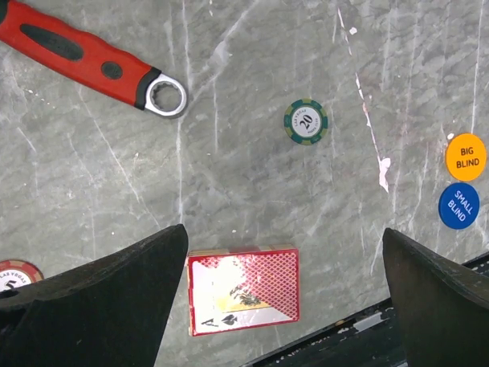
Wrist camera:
Between the green chip at pixel (306, 120) and the wrench at pixel (63, 47), which is at greater depth? -> green chip
How wide is the green chip at pixel (306, 120) from the gripper's point of view? I need it in metres. Just the number. -> 0.040
Kindly provide the distance between the wrench at pixel (63, 47) and the green chip at pixel (306, 120). I need it in metres. Just the number. -> 0.189
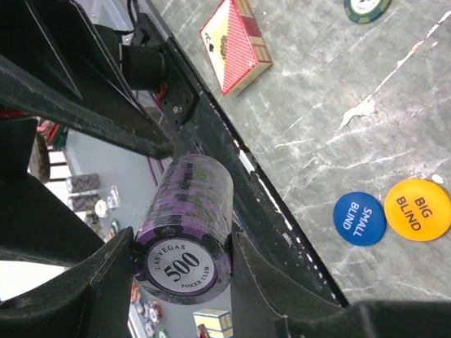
How wide is the blue disc at pixel (359, 212) from the gripper's point of view? I need it in metres. Just the number. -> 0.044
